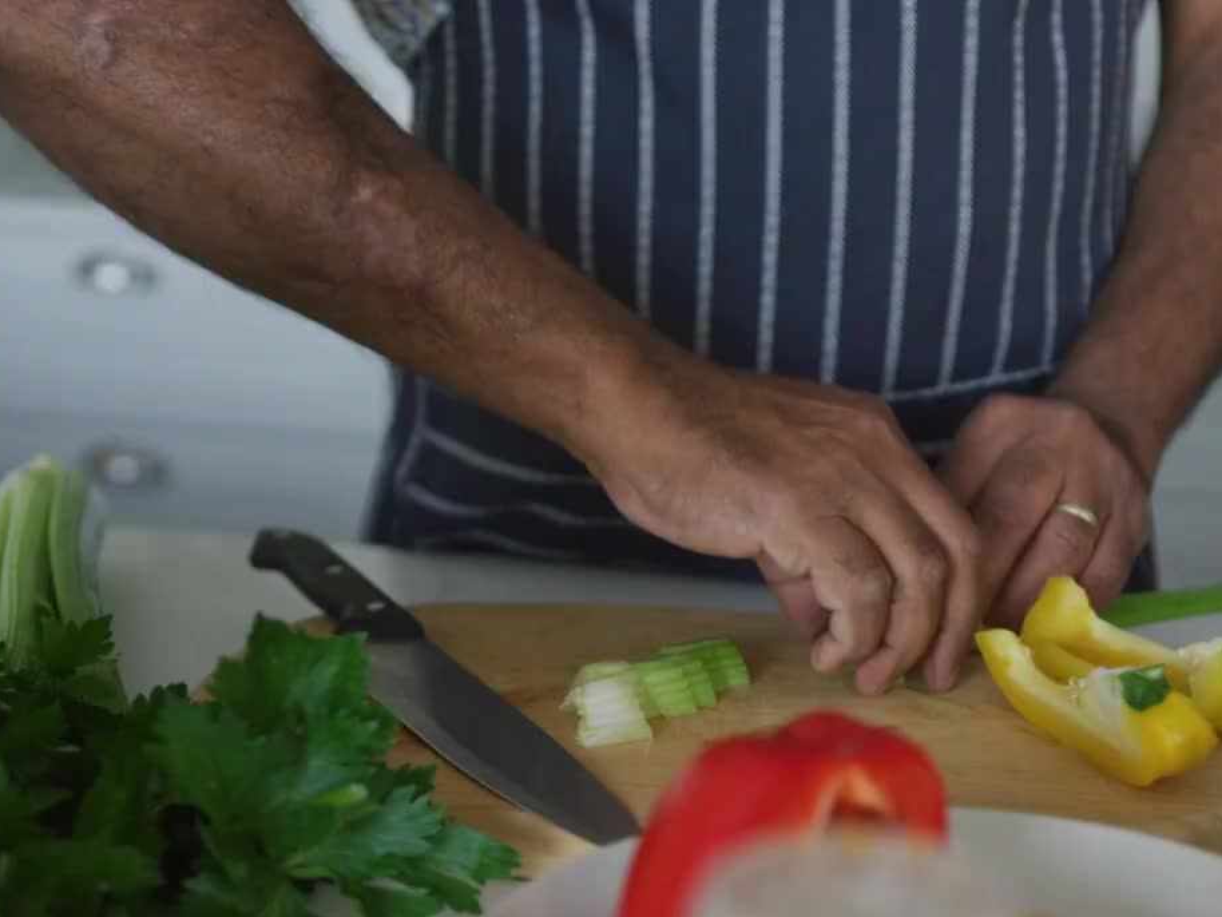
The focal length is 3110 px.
The wooden cutting board seen at (782,693) and the sliced yellow pepper seen at (1118,647) sit about 0.14 meters from each other.
The distance from the camera to the wooden cutting board seen at (782,693) is 1.31 meters.
The photo places the sliced yellow pepper seen at (1118,647) at a depth of 1.29 meters.
Between the surface at (1131,175) and the kitchen knife seen at (447,697), the one more in the foreground is the kitchen knife seen at (447,697).
